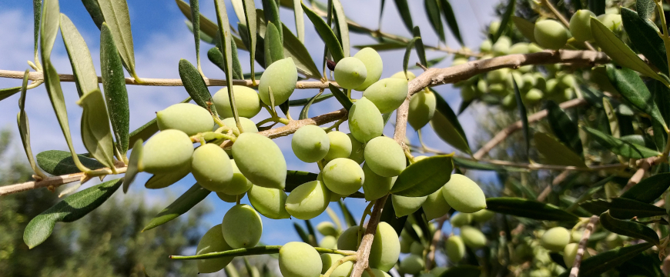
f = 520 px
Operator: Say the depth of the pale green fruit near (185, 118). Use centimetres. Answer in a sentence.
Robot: That's 19 cm.
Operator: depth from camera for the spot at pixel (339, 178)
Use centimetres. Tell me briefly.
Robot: 20 cm from the camera.
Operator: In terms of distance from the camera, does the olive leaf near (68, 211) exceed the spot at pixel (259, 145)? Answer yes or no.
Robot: yes
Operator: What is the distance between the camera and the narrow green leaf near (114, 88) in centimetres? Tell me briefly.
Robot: About 21 cm.
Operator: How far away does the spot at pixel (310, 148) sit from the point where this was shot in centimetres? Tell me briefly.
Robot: 20 cm, roughly.
